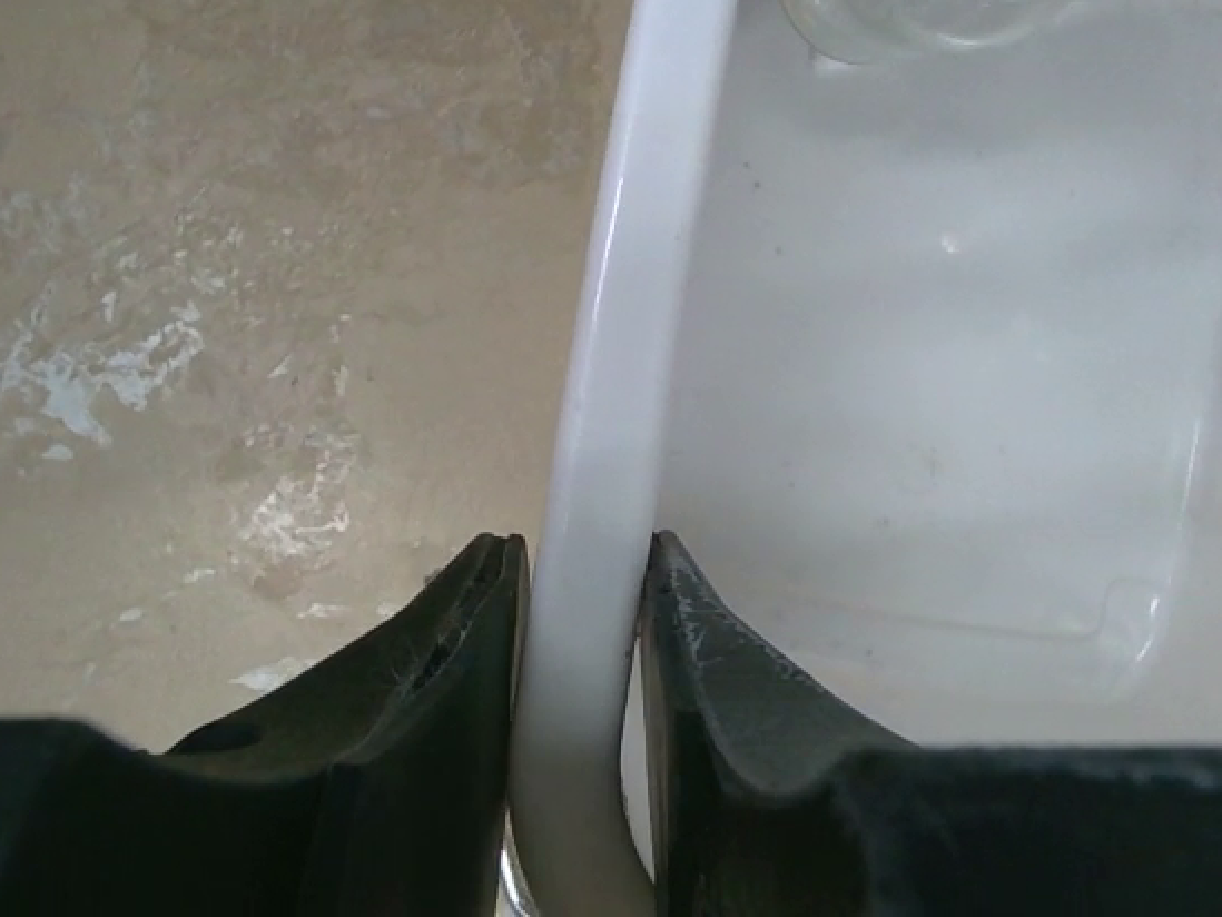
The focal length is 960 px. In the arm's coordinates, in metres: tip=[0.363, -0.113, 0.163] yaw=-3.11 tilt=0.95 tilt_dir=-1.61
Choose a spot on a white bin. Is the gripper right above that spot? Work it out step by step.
White bin: pixel (1065, 366)
Where the gripper would land: (582, 547)
Offset right in the image ~ 0.174 m
Offset up in the image ~ 0.052 m
Image right, in the arm's axes = (cos(yaw), sin(yaw)) = (cos(-3.11), sin(-3.11)) = (-1.000, -0.032)
Image up, in the arm's axes = (-sin(yaw), cos(yaw)) = (0.032, -1.000)
Move = offset right * image right + offset up * image up = 0.174 * (-1.000, -0.032) + 0.052 * (0.032, -1.000) = (-0.172, -0.058) m
Goal = tip + move = (0.363, -0.113) + (-0.172, -0.058) = (0.191, -0.171) m
Length of the move = sqrt((-0.172)**2 + (-0.058)**2) = 0.182 m
Lined up (within 0.02 m)? 0.182 >= 0.02, so no
